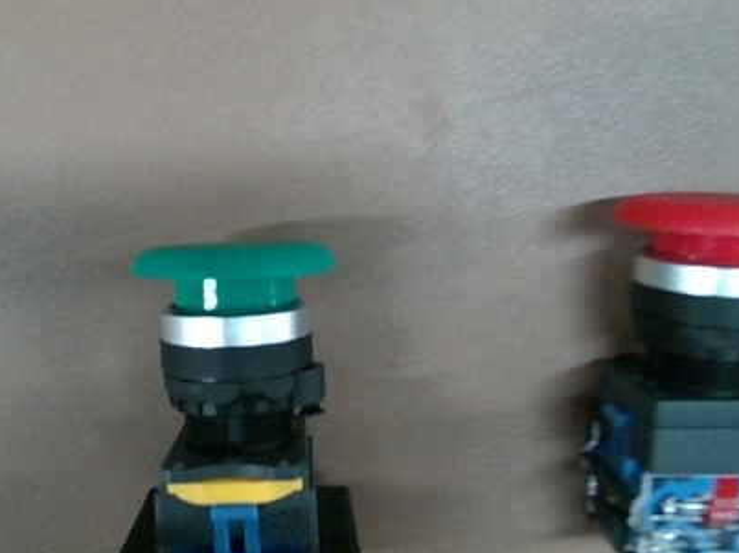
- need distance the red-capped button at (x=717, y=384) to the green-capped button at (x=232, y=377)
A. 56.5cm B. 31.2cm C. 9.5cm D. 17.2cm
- C
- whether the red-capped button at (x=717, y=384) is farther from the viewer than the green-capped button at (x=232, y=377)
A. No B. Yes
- B
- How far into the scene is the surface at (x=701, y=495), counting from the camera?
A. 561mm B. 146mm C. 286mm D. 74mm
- B
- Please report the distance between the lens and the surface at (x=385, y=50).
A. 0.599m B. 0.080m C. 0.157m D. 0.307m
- C
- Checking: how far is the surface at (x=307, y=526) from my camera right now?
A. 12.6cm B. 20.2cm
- A
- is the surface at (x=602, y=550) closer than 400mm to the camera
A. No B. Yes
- B
